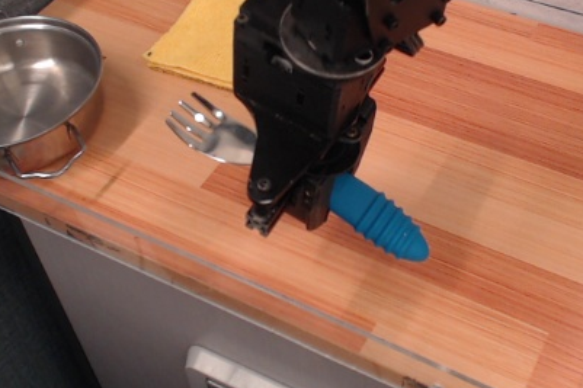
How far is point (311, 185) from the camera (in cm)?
34.9
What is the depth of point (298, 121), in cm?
34.6
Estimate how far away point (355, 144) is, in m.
0.391
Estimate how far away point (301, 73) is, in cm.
32.2
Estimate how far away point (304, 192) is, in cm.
35.7
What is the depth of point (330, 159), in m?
0.410
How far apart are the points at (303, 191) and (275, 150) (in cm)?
2.6
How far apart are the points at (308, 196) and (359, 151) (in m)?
0.045
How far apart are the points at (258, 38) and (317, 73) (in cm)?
2.8
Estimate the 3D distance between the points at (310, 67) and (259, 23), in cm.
2.7
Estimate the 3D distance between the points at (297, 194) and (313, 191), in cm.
1.1
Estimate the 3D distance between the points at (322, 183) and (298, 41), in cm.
6.6
